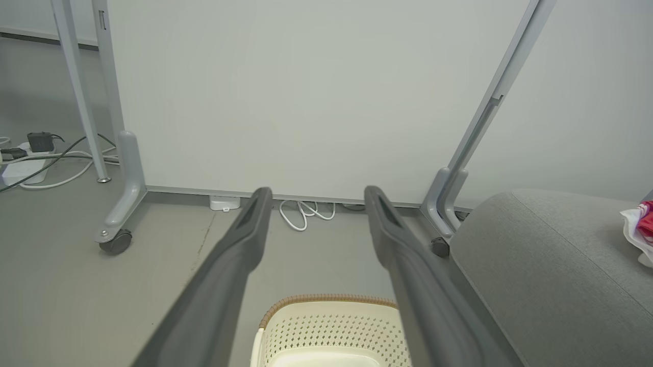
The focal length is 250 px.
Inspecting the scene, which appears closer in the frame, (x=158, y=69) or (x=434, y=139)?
(x=158, y=69)

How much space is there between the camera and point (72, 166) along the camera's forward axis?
2.691ft

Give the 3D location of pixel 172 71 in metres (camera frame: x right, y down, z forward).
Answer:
(-0.353, -0.241, 0.562)

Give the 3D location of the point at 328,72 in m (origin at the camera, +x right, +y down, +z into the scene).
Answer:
(0.007, -0.257, 0.620)

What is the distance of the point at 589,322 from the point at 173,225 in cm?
91.1

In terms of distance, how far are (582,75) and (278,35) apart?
914 millimetres

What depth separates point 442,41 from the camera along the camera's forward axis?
62.1cm

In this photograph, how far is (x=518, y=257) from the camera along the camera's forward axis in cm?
48.0

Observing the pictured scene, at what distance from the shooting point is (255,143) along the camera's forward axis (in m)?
0.689

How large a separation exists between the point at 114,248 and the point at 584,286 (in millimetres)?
941

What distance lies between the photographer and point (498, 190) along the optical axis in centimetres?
95.2

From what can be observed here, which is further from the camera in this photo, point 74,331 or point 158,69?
point 158,69

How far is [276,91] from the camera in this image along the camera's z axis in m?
0.624

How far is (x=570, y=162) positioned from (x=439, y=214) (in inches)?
21.66

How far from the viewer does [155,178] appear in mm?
700

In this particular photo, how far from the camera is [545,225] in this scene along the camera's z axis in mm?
469

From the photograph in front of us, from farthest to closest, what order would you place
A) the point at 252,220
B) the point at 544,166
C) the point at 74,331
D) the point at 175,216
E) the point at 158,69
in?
the point at 544,166 → the point at 175,216 → the point at 158,69 → the point at 74,331 → the point at 252,220

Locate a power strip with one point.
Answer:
(20, 173)
